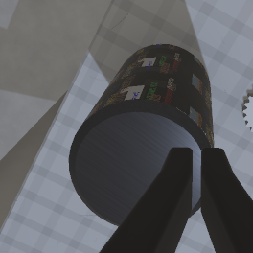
The distance from the camera to the can located at (142, 129) is 185 mm.
The spot at (125, 8) is at a depth of 287 mm.
The distance of the spot at (101, 144) from the can located at (142, 129) is about 19 mm.
The distance from the camera to the spot at (12, 223) is 369 mm.
The camera's distance to the spot at (105, 114) comes out to 187 mm.
The spot at (101, 144) sits 191 mm from the camera.
Measured in 3D, the distance from the spot at (125, 8) to the spot at (105, 114) is 124 mm.
